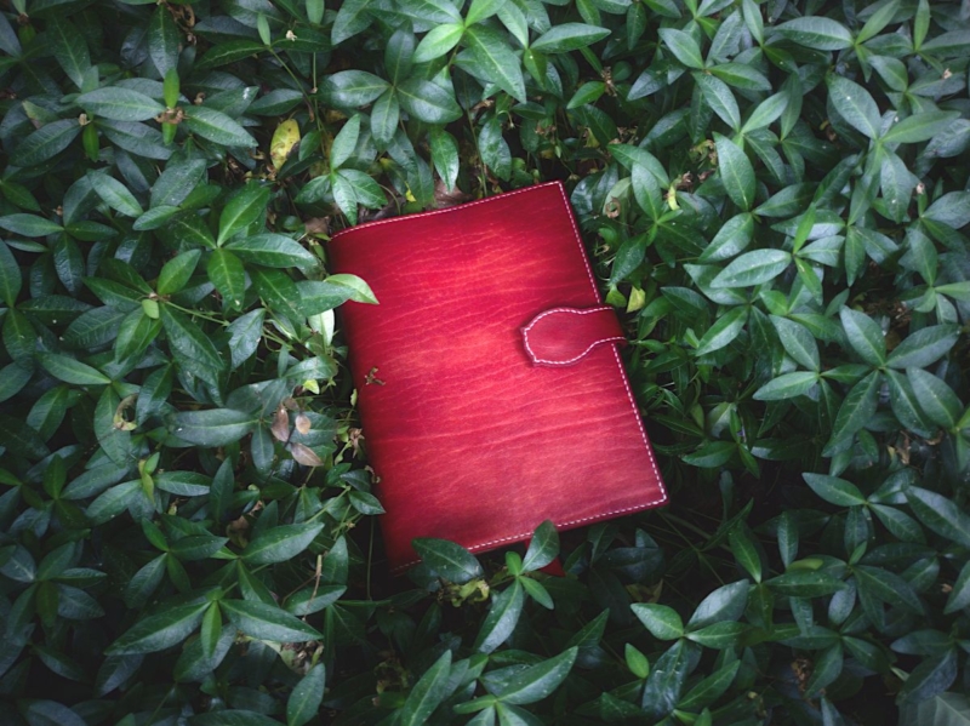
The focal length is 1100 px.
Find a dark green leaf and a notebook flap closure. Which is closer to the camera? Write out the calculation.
Dark green leaf: at (267, 622), depth ~ 61.9 cm
Notebook flap closure: at (569, 335), depth ~ 75.1 cm
Comparison: 61.9 < 75.1
Closer: dark green leaf
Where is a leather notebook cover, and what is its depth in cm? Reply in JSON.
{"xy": [490, 375], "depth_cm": 74.8}
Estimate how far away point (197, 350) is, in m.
0.631
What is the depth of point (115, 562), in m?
0.653
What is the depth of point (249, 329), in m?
0.670
